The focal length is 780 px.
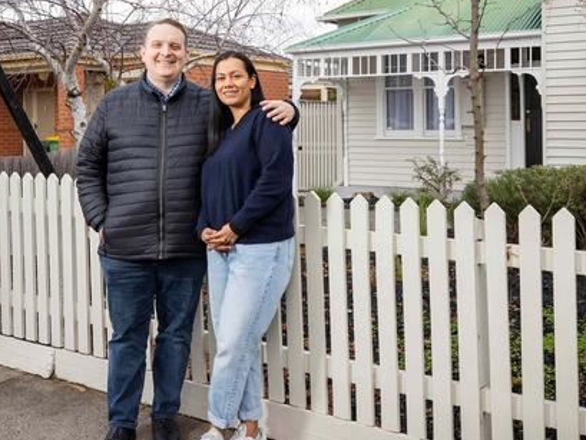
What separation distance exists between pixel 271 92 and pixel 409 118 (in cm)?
942

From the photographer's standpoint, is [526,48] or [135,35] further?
[526,48]

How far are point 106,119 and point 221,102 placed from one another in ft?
1.94

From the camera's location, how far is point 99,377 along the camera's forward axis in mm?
4766

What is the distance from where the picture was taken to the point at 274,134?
3.35 metres

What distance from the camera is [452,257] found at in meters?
3.39

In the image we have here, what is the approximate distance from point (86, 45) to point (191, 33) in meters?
2.12

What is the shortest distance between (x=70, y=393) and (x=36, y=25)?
21.8 feet

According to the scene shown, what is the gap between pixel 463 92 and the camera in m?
16.0

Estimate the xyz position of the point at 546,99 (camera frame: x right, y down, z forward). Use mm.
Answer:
(4273, -2028, 13084)

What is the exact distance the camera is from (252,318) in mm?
3482

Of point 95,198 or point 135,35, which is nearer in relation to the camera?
point 95,198

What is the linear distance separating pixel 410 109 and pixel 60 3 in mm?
9267

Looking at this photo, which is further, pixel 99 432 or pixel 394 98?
pixel 394 98

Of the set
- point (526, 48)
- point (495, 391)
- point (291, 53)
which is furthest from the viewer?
point (291, 53)

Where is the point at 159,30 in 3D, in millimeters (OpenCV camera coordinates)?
(-625, -889, 3694)

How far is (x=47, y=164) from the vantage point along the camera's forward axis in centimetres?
537

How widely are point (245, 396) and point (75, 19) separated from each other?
705cm

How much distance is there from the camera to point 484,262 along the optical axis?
3299mm

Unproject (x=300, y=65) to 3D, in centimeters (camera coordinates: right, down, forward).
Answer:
(15, -330, 1669)

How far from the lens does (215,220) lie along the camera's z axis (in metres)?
3.47

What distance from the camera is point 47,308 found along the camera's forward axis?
512cm

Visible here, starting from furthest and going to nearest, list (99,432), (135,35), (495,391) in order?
(135,35) > (99,432) > (495,391)
